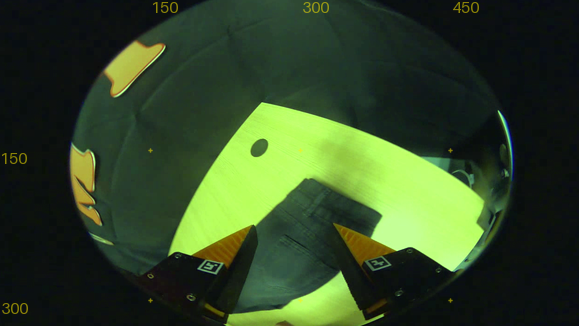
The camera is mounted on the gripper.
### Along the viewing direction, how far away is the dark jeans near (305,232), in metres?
0.226 m or so.

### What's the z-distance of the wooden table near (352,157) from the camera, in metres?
I'd estimate 0.259 m.

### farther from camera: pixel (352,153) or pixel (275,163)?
Probably pixel (275,163).

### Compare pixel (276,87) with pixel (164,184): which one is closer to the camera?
The closer one is pixel (164,184).

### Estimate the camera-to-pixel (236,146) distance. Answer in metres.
It's about 0.431 m away.

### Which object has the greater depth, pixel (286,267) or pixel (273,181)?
Pixel (273,181) is the farther one.

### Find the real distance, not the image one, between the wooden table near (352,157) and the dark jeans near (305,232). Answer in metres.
Around 0.173 m.

